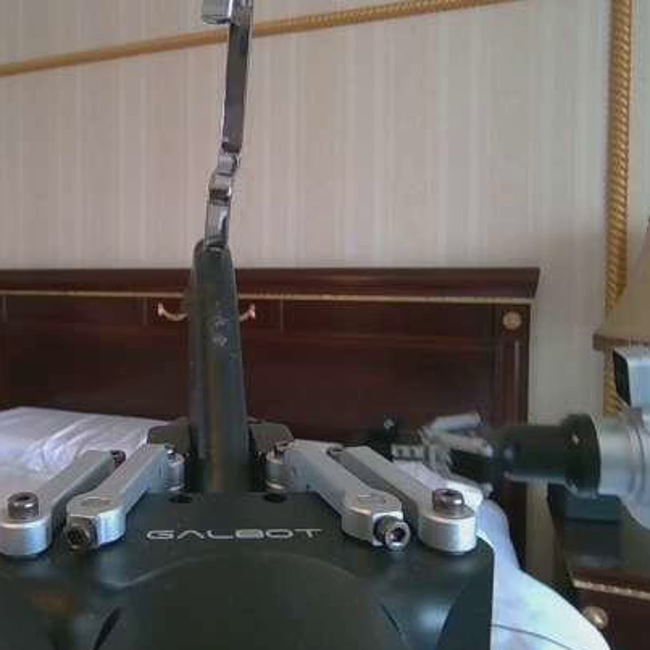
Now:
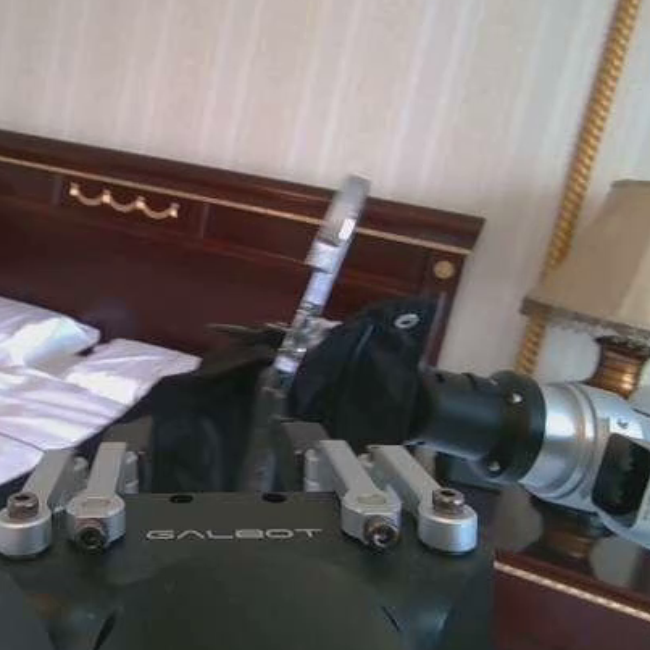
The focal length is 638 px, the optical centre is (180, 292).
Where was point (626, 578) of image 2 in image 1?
out of view
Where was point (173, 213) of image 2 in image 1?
[252, 314]
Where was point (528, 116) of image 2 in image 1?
[555, 171]
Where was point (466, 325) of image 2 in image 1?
[547, 367]
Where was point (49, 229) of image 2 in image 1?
[144, 348]
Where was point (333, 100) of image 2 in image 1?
[374, 190]
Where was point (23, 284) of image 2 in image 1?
[129, 401]
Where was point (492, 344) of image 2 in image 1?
[576, 382]
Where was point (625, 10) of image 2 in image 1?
[618, 65]
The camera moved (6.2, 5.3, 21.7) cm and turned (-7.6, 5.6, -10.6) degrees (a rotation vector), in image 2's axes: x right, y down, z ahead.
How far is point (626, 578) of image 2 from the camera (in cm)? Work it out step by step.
In image 1: out of view, so can't triangulate
Depth: about 117.1 cm
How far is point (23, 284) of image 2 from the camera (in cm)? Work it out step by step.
In image 1: (129, 401)
Lens distortion: small
Without the rotation = (129, 401) rotated by (7.6, -5.6, 10.6) degrees = (55, 300)
Parallax in x = 55 - 23 = 32 px
Pixels from centre = 55 - 180 = -125 px
Depth = (focal length * move right - pixels from centre * move ahead) / parallax = (638 * 6.2 - (-125) * 21.7) / 32 = (3955.6 - (-2712.5)) / 32 = 6668.1 / 32 = 208.4 cm
